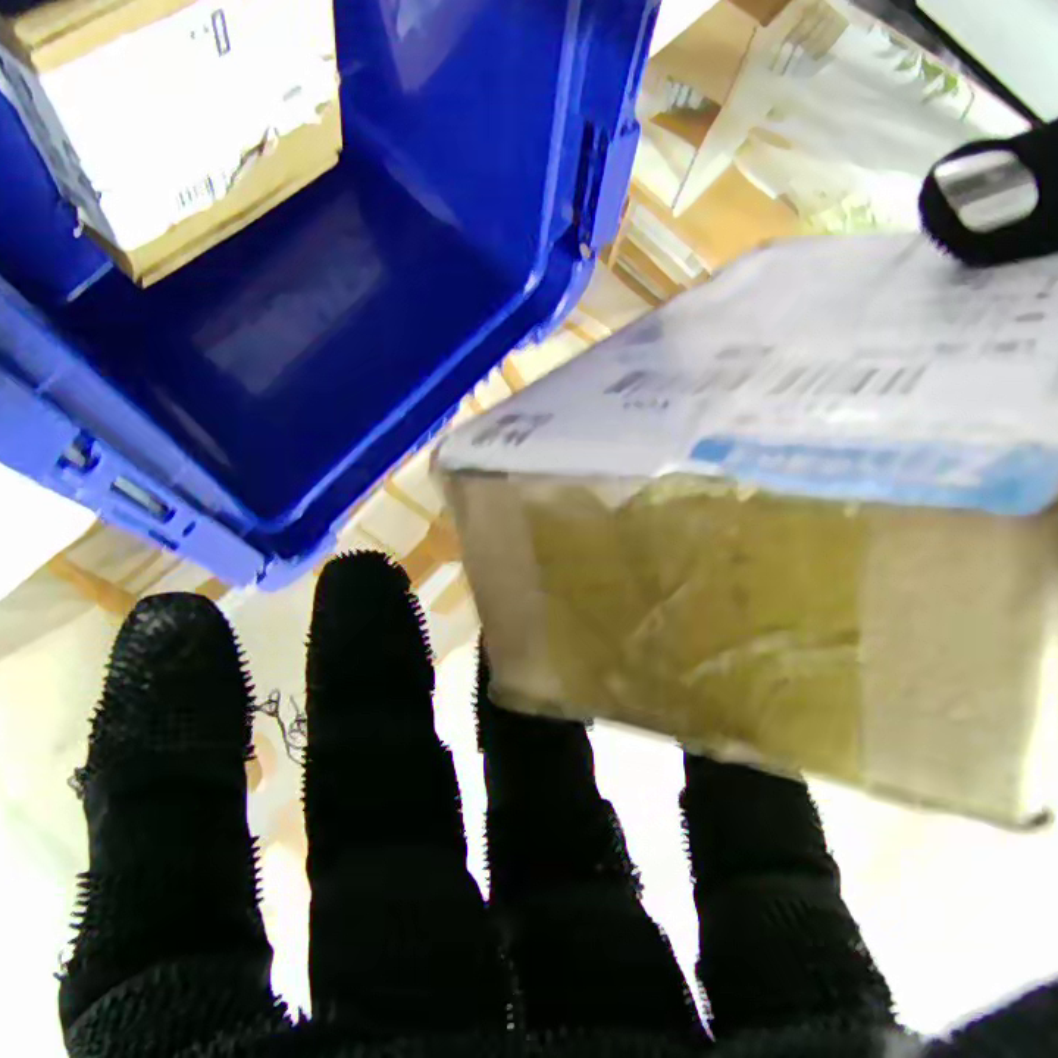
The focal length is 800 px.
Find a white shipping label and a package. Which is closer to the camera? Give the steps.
White shipping label: pixel (863, 372), depth ≈ 9.7 cm
Package: pixel (171, 93), depth ≈ 25.9 cm
Depths: 9.7 < 25.9
Closer to the camera: white shipping label
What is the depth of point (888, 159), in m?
1.08
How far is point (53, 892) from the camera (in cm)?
55.4
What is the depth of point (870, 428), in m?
0.08
